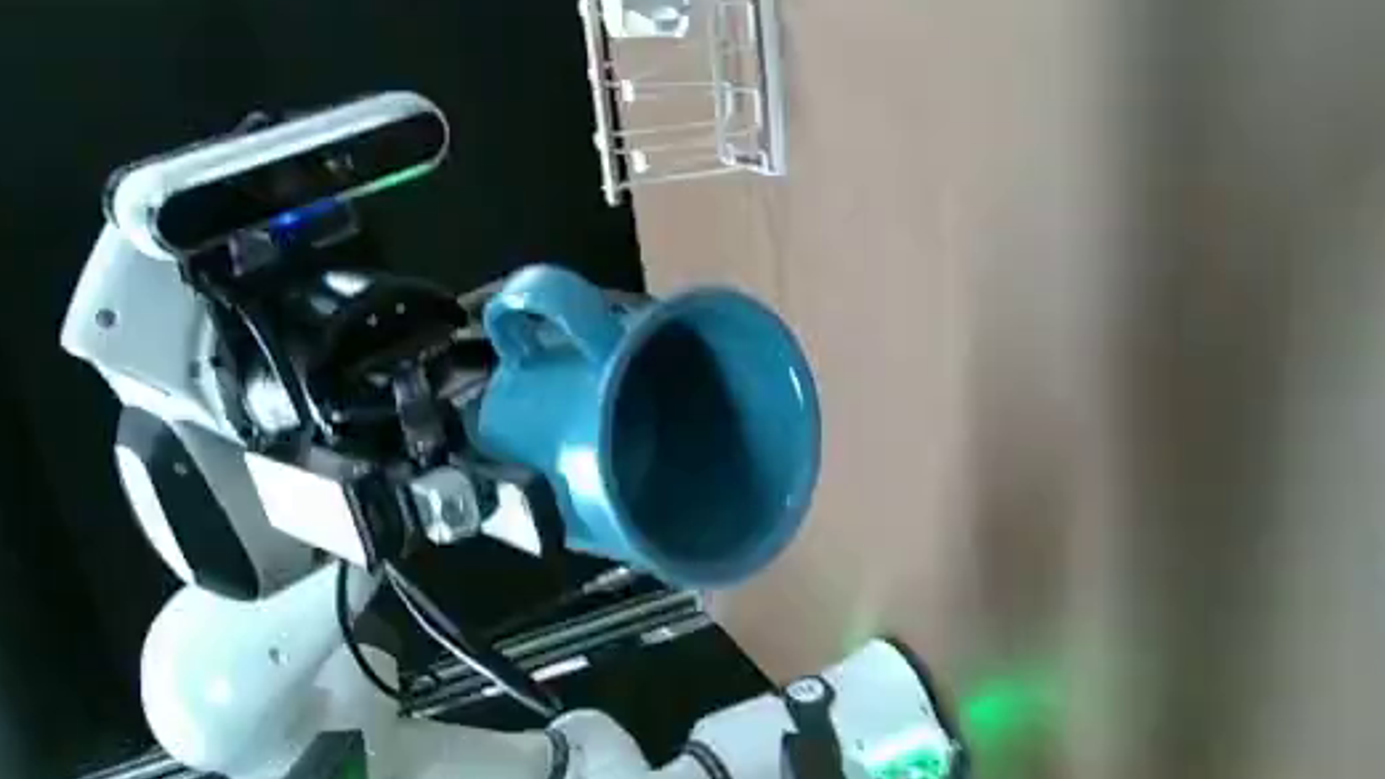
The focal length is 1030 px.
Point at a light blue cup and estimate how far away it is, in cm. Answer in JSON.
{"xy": [668, 413], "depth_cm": 31.1}
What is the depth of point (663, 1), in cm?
103.9
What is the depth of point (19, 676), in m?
1.46
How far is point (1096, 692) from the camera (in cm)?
81.0
